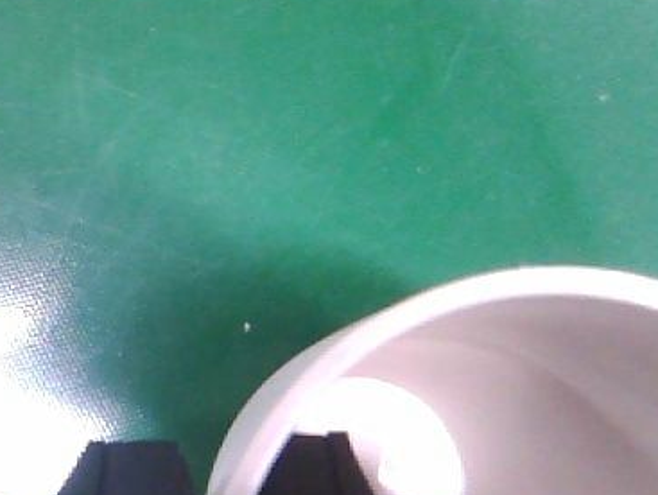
Quick check: how far is the spot at (137, 4) from the spot at (542, 142), in mm? Roughly is fine. Leave out the unit.
103
depth from camera for the spot at (201, 492)
Measure in mm. Roughly is fine. Leave out the unit.
195
From the camera's point of view, is the spot at (542, 142) more than 420 mm away?
no
At what distance from the camera does the spot at (465, 221) appear, in mm? Roughly is fine. Leave out the unit.
217
What is the distance between the spot at (397, 36) and the spot at (201, 492), measured point to point, in mm? Roughly is fine. Leave out the unit.
118
